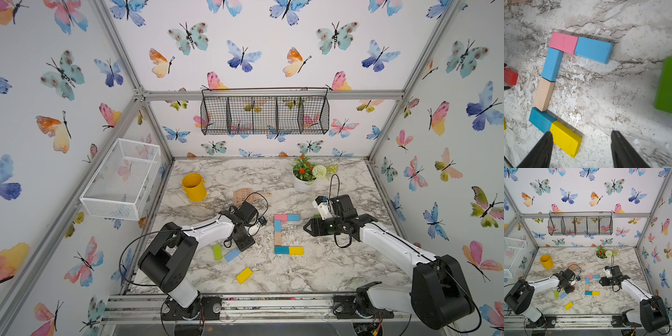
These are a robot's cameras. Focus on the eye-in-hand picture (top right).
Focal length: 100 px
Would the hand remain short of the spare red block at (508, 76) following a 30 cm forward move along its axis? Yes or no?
No.
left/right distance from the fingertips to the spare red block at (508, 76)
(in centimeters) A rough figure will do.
18 left
